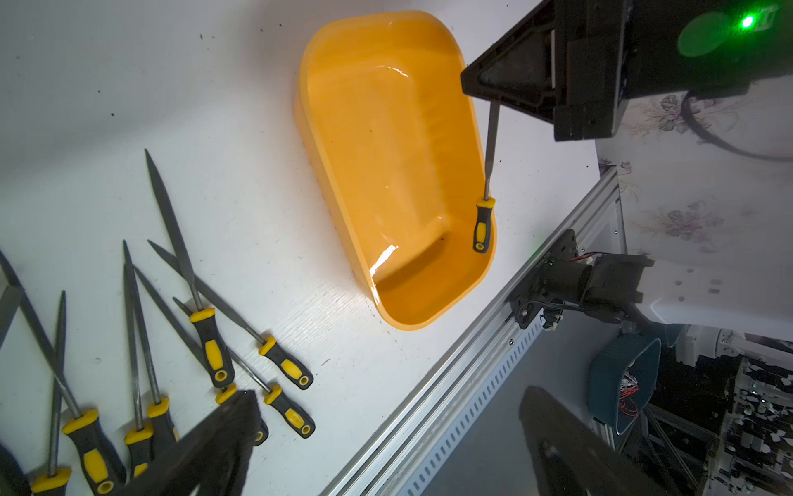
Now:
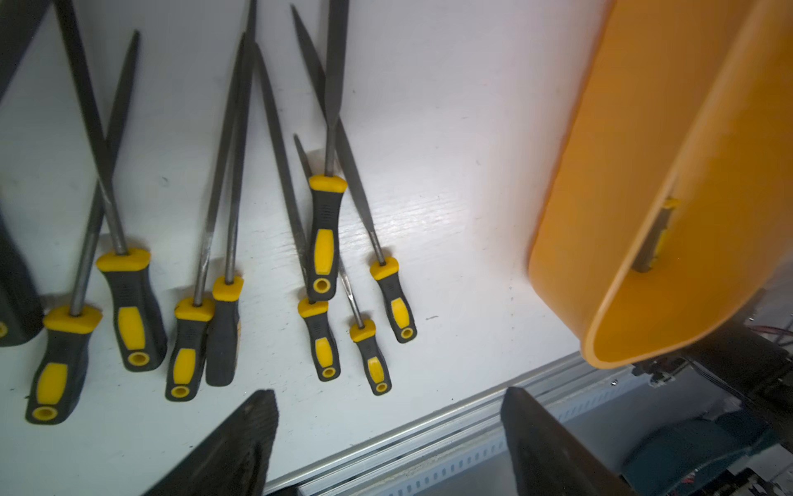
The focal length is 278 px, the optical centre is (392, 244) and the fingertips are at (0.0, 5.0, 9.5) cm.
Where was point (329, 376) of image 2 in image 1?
[260, 439]
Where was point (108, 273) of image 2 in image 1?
[71, 433]
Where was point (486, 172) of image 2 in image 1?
[309, 259]
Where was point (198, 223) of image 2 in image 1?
[127, 375]
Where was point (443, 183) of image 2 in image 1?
[283, 278]
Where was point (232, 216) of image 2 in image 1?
[147, 360]
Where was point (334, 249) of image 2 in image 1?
[220, 349]
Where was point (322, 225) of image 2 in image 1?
[207, 339]
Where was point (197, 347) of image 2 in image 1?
[148, 460]
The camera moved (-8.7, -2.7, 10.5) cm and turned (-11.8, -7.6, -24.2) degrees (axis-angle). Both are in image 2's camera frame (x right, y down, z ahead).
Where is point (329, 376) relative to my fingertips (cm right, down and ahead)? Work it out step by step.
Same point in image 1: (260, 439)
Lens distortion: small, but non-square pixels can throw off triangulation
Estimated depth ≈ 17.9 cm
Right of the camera ≈ -4.0 cm
Down from the camera ≈ 8.0 cm
Offset = (right, down, depth) − fingertips = (-4.0, 8.0, 17.9) − (0.0, 5.0, 9.5) = (-4.0, 3.0, 8.4) cm
Between the fingers? no
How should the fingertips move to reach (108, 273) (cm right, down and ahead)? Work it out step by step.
Same point in image 1: (71, 433)
Lens distortion: small, but non-square pixels can throw off triangulation
Estimated depth ≈ 11.6 cm
Right of the camera = (x − centre x) × depth / focal length = (108 − 392) × 11.6 / 278 = -11.9 cm
Down from the camera = (y − centre y) × depth / focal length = (273 − 244) × 11.6 / 278 = 1.2 cm
Offset = (right, down, depth) − fingertips = (-11.9, 1.2, 11.6) − (0.0, 5.0, 9.5) = (-11.9, -3.8, 2.1) cm
Between the fingers? no
